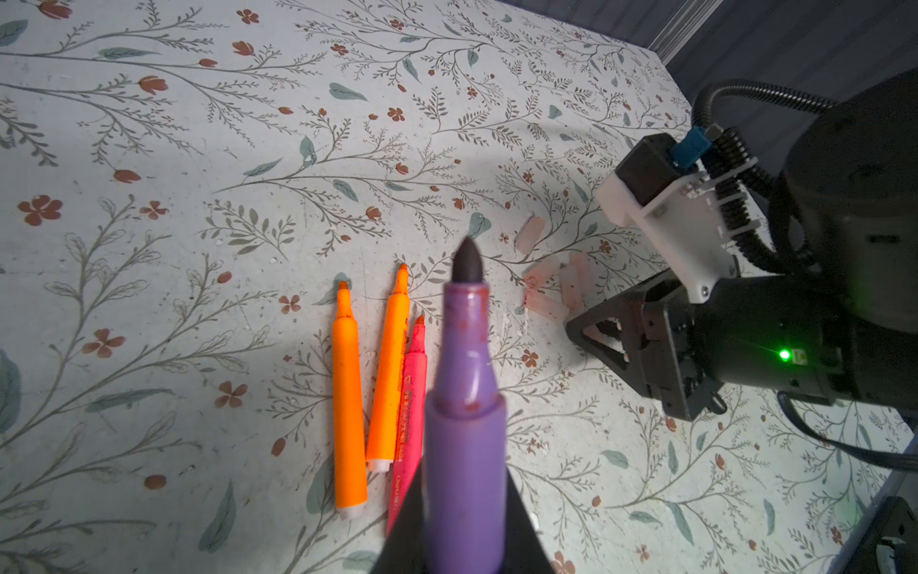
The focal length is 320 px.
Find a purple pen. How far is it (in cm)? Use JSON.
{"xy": [476, 515], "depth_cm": 5.1}
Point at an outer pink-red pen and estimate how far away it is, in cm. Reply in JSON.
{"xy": [409, 441], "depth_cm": 17.8}
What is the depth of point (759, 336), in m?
0.15
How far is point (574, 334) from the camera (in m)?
0.25
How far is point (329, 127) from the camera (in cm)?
25.9
